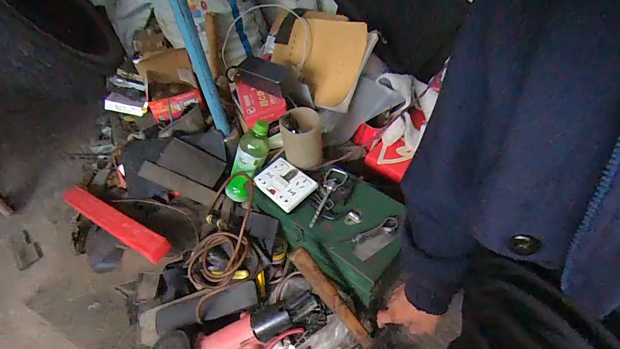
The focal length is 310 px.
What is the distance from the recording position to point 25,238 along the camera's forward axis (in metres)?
0.733

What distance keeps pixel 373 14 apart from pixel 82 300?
35.66 inches

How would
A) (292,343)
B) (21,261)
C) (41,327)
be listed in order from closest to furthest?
(292,343) → (41,327) → (21,261)

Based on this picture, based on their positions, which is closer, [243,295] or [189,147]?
[243,295]

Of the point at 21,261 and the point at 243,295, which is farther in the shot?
the point at 21,261

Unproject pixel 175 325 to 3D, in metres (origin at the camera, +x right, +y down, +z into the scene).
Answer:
(-0.248, 0.278, 0.576)

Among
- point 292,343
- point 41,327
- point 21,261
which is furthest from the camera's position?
point 21,261

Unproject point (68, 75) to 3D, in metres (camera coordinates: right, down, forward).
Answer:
(-0.652, -0.268, 0.847)

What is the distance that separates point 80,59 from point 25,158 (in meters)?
0.300

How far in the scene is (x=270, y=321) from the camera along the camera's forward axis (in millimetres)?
528

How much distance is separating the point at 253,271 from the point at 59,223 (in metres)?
0.518

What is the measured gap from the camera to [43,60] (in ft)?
2.625

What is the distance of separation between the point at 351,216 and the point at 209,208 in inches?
13.42

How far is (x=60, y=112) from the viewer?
877 mm

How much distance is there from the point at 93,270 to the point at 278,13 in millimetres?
755

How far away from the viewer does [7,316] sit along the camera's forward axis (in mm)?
637

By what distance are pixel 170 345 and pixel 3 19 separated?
32.24 inches

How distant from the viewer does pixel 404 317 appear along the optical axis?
506 millimetres

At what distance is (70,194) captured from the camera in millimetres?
767

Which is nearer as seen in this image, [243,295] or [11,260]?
[243,295]

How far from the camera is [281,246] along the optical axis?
2.221 ft

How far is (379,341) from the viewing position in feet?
1.873

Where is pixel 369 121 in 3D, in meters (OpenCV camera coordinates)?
(0.137, -0.122, 0.718)
